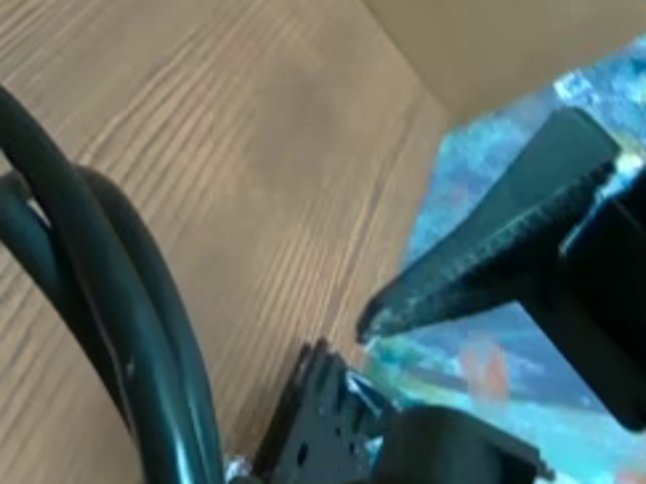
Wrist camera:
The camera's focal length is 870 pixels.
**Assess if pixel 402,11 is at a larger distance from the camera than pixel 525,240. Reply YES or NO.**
YES

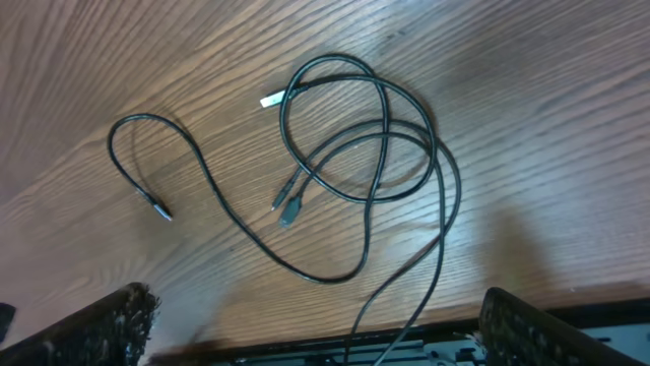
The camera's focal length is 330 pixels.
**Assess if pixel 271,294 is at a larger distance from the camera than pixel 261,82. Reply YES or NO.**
YES

